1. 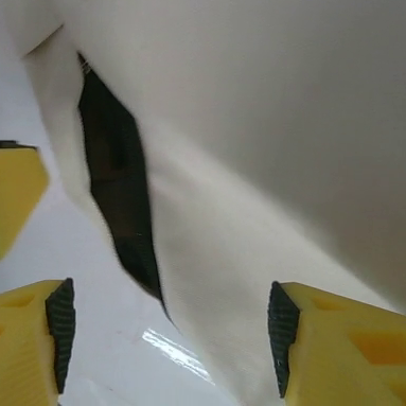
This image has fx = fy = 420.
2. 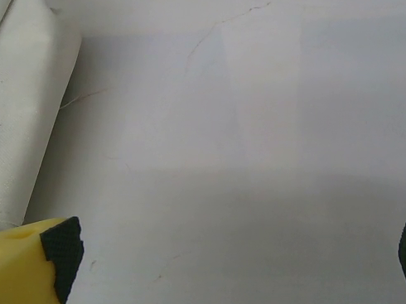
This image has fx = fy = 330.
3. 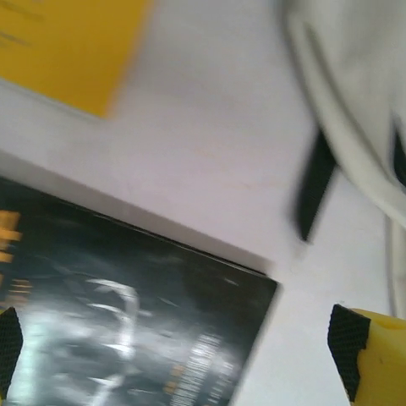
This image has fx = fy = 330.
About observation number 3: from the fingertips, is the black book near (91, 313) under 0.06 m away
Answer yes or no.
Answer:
No
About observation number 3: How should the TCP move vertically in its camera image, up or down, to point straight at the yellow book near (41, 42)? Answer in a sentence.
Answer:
Pointing the TCP at the yellow book near (41, 42) means moving it in the image up.
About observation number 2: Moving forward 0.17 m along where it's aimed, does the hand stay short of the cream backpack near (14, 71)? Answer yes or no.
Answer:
No
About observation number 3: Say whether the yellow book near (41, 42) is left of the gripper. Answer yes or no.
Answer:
Yes
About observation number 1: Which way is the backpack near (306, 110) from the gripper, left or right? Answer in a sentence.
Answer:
To reach the backpack near (306, 110), the hand has to go right.
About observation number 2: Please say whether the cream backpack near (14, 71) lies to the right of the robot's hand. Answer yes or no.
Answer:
No
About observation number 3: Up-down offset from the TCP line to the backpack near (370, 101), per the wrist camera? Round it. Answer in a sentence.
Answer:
In the gripper frame, the vertical correction needed to align with the backpack near (370, 101) is 0.04 m up.
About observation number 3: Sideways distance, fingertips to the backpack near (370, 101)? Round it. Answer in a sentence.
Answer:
With respect to the gripper tips, the lateral displacement of the backpack near (370, 101) is 0.12 m to the right.
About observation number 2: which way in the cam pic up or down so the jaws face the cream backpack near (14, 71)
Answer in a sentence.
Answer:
From the wrist cam's viewpoint, getting the tool on the cream backpack near (14, 71) means going up.
